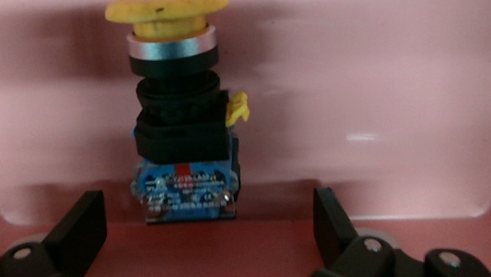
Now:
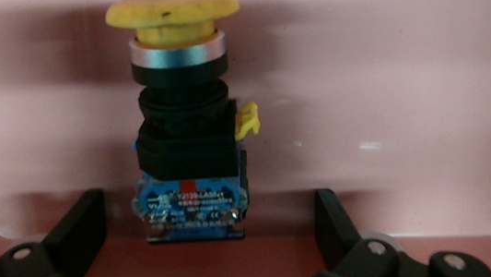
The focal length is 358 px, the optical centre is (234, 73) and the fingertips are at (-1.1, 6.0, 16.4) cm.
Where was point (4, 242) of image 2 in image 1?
[11, 228]
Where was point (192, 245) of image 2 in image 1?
[187, 225]
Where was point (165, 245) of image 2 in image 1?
[162, 225]
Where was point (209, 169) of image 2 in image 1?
[202, 153]
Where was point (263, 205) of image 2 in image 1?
[255, 189]
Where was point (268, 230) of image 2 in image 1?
[261, 214]
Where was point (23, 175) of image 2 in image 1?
[29, 165]
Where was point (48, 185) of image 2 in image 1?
[53, 174]
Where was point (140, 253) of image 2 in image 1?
[140, 236]
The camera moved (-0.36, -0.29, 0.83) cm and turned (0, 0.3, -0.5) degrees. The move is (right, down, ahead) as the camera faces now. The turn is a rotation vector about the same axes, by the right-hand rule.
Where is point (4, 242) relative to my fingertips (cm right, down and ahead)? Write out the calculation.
In image 1: (11, 228)
Lens distortion: small
Without the rotation = (11, 228) rotated by (0, -0.3, 0.5) degrees = (7, 227)
Shift in y = 227 − 242 = -15 px
Pixels from centre = 227 − 73 = 154 px
Depth = (focal length × move down − pixels from centre × move ahead) ÷ shift = (358 × (-0.29) − 154 × 0.83) ÷ (-15) = (-103.82 − 127.82) ÷ (-15) = -231.64 ÷ (-15) = 15.4 cm
Right of the camera ≈ -10.0 cm
Down from the camera ≈ 7.4 cm
Offset = (right, down, depth) − fingertips = (-10.0, 7.4, 15.4) − (-1.1, 6.0, 16.4) = (-8.9, 1.4, -1.0) cm
Between the fingers? no
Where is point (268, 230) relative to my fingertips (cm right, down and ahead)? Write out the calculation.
In image 1: (261, 214)
Lens distortion: small
Without the rotation = (261, 214) rotated by (0, -0.3, 0.5) degrees = (258, 214)
Shift in y = 214 − 230 = -16 px
Pixels from centre = 214 − 73 = 141 px
Depth = (focal length × move down − pixels from centre × move ahead) ÷ shift = (358 × (-0.29) − 141 × 0.83) ÷ (-16) = (-103.82 − 117.03) ÷ (-16) = -220.85 ÷ (-16) = 13.8 cm
Right of the camera = (x − centre x) × depth ÷ focal length = (268 − 234) × 13.8 ÷ 358 = 1.3 cm
Down from the camera = (y − centre y) × depth ÷ focal length = (230 − 73) × 13.8 ÷ 358 = 6.1 cm
Offset = (right, down, depth) − fingertips = (1.3, 6.1, 13.8) − (-1.1, 6.0, 16.4) = (2.4, 0.1, -2.6) cm
Between the fingers? maybe
